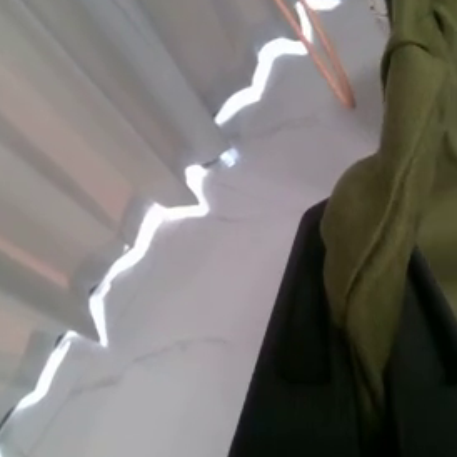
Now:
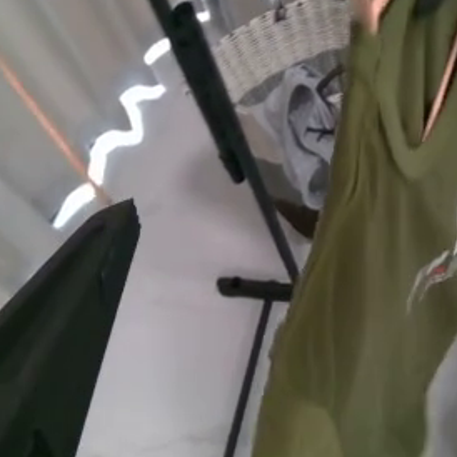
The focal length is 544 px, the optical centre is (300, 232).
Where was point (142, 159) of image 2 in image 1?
[306, 68]
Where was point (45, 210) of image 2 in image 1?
[209, 106]
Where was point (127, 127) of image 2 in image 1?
[295, 34]
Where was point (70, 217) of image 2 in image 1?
[231, 116]
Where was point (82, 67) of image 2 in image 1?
out of view
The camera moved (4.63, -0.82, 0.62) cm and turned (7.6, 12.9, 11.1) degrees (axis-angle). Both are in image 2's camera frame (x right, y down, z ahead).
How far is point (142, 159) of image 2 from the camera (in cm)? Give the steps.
Match in image 1: (306, 68)
Lens distortion: small
Without the rotation = (306, 68) rotated by (-7.6, -12.9, -11.1) degrees = (159, 154)
Disparity in x = 159 - 142 = 17 px
Pixels from centre = 159 - 300 = -141 px
Depth = (focal length · move right - pixels from centre · move ahead) / disparity = (544 · 4.63 - (-141) · 0.62) / 17 = (2518.72 - (-87.42)) / 17 = 2606.14 / 17 = 153.3 cm
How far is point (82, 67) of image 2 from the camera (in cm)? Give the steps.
Match in image 1: out of view, so can't triangulate
Estimated depth ≈ 139.8 cm
